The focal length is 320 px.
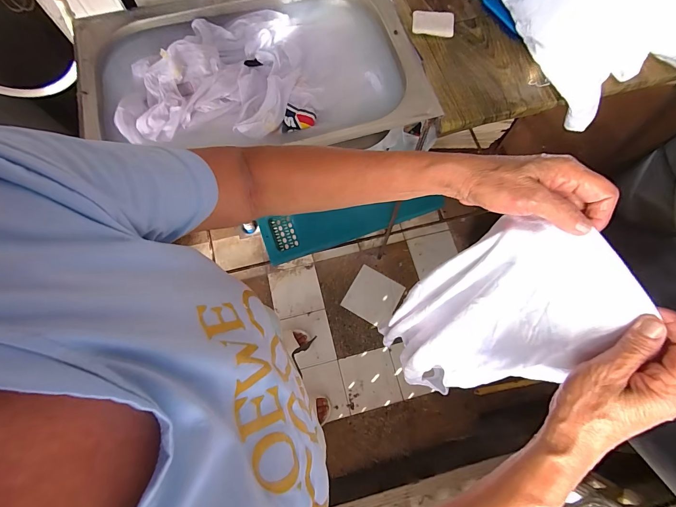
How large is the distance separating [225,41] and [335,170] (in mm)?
525

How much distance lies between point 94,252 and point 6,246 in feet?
0.11

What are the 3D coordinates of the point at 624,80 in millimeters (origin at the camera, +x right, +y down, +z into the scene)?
(517, -312, 580)

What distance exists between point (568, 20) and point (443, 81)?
21.2cm

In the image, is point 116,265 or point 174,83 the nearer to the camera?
point 116,265

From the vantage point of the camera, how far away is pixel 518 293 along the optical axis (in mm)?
332

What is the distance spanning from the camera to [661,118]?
2.676 feet

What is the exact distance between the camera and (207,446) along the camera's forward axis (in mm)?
161

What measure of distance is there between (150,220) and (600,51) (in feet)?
2.49

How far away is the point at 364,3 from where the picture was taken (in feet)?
2.19

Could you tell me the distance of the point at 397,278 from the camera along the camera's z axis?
4.347 feet

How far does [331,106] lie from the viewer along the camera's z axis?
597mm

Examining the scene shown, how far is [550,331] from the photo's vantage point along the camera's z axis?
11.76 inches

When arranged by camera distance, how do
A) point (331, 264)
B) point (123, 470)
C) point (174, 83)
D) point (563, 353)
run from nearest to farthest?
point (123, 470) < point (563, 353) < point (174, 83) < point (331, 264)

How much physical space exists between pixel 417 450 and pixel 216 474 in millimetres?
1170

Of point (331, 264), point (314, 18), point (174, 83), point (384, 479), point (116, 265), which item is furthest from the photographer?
point (331, 264)

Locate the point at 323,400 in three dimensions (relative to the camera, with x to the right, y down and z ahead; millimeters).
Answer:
(-52, 523, 1150)

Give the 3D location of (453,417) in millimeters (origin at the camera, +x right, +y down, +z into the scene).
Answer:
(410, 581, 1134)

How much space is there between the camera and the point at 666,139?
85.9cm

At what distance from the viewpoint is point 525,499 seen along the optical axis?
0.800 feet

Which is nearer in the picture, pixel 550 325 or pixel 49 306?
pixel 49 306

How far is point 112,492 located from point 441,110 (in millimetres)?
610

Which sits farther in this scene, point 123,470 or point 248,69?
point 248,69
